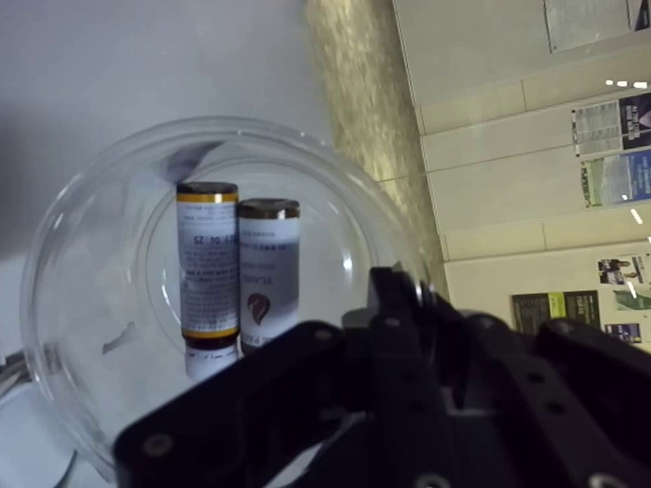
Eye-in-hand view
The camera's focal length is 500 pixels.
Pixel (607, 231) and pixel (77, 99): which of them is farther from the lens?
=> pixel (607, 231)
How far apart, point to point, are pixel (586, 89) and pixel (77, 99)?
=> 4.411 metres
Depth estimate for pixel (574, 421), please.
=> 0.086 metres
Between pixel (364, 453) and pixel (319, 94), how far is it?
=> 0.926 metres
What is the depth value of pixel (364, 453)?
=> 0.086 metres
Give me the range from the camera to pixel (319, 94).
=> 0.953 metres
